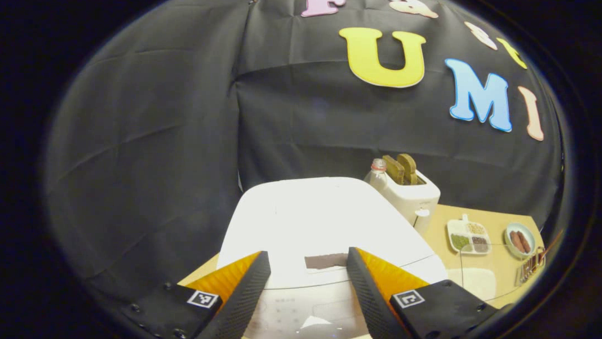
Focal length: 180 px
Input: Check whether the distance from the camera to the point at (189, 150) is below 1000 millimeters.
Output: yes
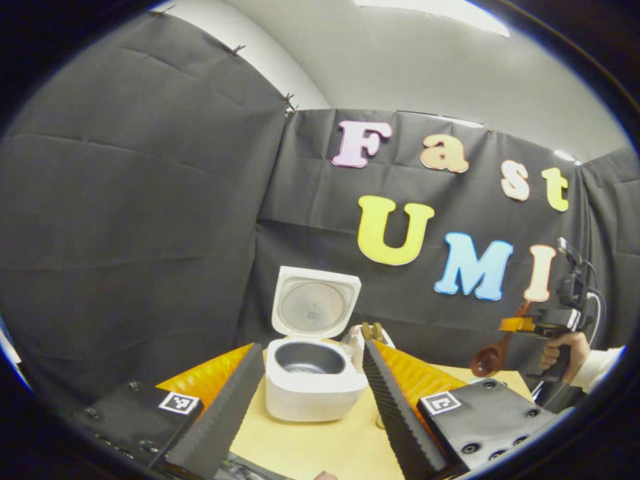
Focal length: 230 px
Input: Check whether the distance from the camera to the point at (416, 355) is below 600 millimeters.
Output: no
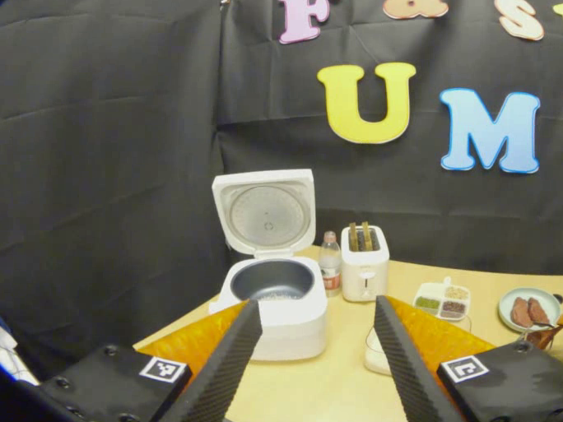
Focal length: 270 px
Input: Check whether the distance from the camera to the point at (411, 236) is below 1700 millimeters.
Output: yes
